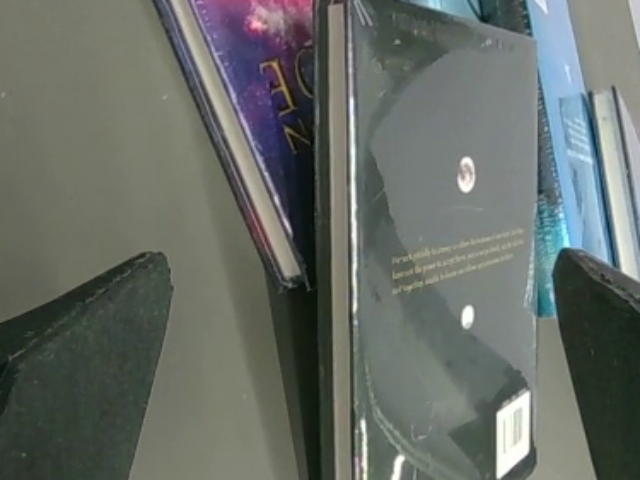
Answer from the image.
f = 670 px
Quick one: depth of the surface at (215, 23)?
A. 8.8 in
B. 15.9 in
A
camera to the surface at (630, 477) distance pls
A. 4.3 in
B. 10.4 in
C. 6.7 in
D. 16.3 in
A
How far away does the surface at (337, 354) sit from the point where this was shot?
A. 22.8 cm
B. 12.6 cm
A
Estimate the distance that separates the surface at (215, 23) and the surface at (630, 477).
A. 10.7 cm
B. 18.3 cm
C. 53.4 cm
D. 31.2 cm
B
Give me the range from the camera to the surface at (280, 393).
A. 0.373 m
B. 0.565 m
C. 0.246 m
C
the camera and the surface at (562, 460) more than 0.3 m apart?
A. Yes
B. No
A
